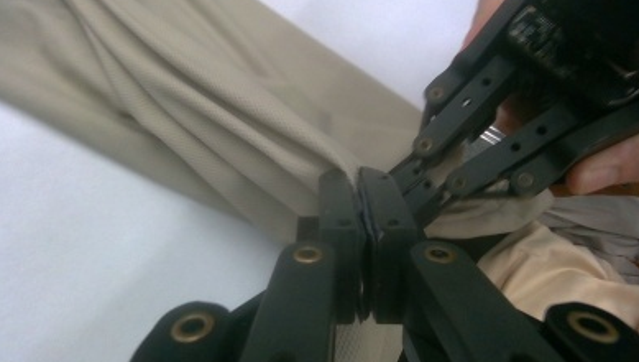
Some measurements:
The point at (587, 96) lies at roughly 0.118m from the camera.
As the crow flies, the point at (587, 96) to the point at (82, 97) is 0.202m.
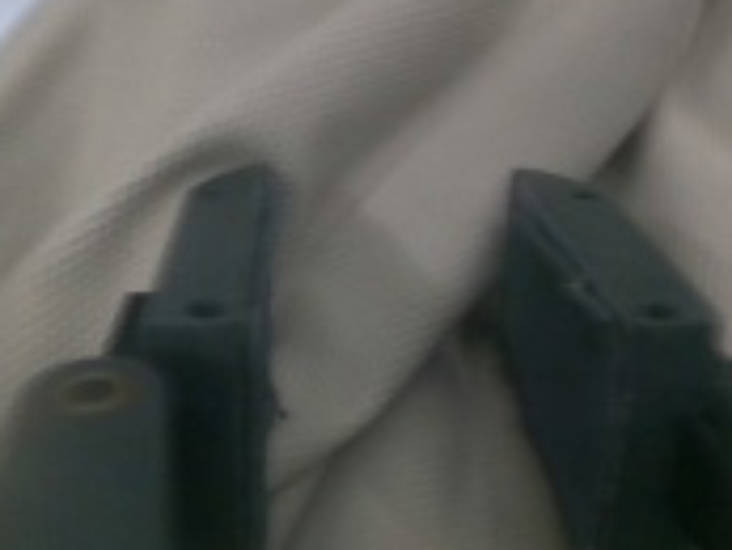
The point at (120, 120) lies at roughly 0.132m from the camera.
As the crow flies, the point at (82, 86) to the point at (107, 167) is 0.017m.
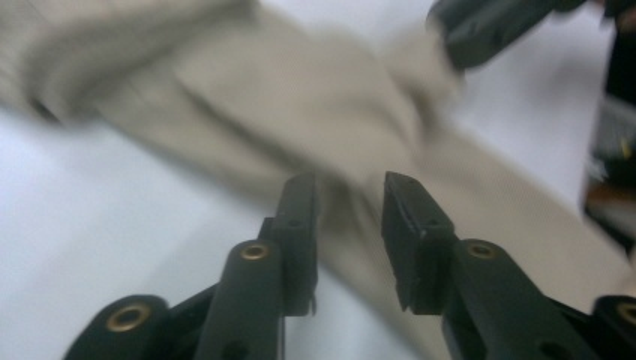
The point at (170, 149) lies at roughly 0.141m from the camera.
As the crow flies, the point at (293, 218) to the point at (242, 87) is 0.104m.
